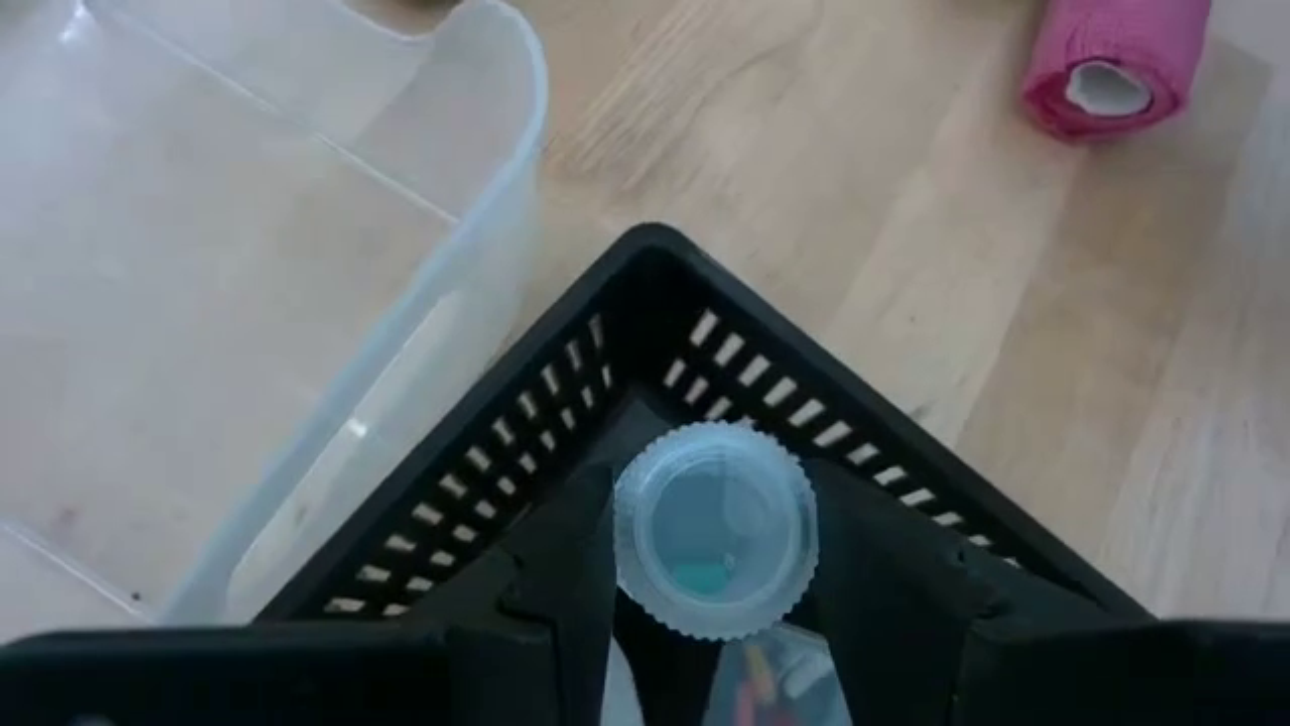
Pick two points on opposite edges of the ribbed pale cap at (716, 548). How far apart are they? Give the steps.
Physical size ≈ 3.2 cm
Opposite edges: (716, 422), (716, 640)
Apparent size = 640 - 422 = 218 px
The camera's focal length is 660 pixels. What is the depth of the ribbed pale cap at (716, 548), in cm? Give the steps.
Distance = focal length * physical size / apparent size = 660 * 3.2 / 218 = 9.7 cm
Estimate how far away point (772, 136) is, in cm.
19.7
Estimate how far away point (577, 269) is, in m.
0.176
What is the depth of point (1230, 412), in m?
0.189
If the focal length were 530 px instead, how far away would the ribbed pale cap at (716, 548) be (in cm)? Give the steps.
Distance = focal length * physical size / apparent size = 530 * 3.2 / 218 = 7.8 cm
